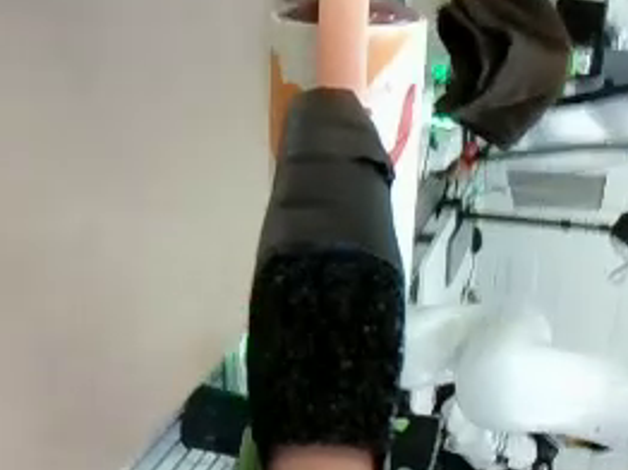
(1) Which is the more faraway one, pixel (499, 185) or pixel (37, 394)?
Solution: Pixel (499, 185).
(2) Report the depth value at pixel (216, 137). Use inches. Roughly is fine. Spell it out.
Solution: Twenty-five inches.
(3) Is pixel (583, 300) or is pixel (365, 308) the farther one from the camera?
Solution: Pixel (583, 300).
(4) Pixel (329, 416) is how far from the camera? Use inches. Roughly is fine. Spell it out.
Solution: Four inches.
(5) What's the 3D distance pixel (41, 267) to pixel (216, 137)? Use inches. Roughly is fine. Spell it out.
Solution: Nine inches.
(6) I'm checking: pixel (41, 267) further than 42 inches from the camera? (Y/N)
Solution: N.
